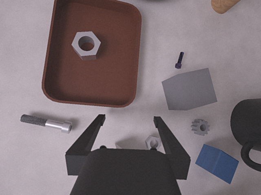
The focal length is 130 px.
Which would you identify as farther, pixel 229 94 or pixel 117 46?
pixel 229 94

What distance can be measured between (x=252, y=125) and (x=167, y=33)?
0.192 m

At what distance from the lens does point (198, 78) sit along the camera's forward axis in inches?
6.64

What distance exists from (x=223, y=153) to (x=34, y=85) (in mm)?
271

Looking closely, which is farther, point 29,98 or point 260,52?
point 260,52

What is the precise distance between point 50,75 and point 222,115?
10.83 inches

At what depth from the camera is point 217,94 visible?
22.7 centimetres

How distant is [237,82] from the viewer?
0.238 metres

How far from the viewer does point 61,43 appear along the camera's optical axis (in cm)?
18.0

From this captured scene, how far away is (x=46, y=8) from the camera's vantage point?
0.183m

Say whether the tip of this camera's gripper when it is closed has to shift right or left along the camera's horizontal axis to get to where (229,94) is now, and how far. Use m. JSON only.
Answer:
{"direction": "right", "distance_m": 0.177}

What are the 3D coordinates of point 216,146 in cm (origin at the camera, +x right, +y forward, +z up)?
(14.4, 21.9, -8.2)

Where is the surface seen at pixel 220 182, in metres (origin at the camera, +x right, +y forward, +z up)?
(0.148, 0.214, -0.140)

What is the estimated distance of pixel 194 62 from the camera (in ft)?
0.735

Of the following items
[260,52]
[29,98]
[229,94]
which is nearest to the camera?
[29,98]

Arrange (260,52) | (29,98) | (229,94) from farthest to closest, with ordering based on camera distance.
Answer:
(260,52)
(229,94)
(29,98)

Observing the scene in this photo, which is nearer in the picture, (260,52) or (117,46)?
(117,46)

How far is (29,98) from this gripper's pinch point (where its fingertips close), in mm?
132

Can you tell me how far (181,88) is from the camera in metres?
0.163

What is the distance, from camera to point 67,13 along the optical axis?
7.30 inches

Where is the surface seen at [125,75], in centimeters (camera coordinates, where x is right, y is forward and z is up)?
(-0.8, 19.4, 3.2)

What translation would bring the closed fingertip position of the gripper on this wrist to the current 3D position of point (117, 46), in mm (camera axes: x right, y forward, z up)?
(-18, 28, 103)

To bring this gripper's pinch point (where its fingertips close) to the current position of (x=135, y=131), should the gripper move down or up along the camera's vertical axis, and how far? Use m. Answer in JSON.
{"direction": "down", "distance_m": 0.025}

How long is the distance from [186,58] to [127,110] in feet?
0.439

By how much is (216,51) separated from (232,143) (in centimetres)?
16.3

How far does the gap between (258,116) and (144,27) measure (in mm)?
216

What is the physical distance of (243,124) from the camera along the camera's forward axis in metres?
0.207
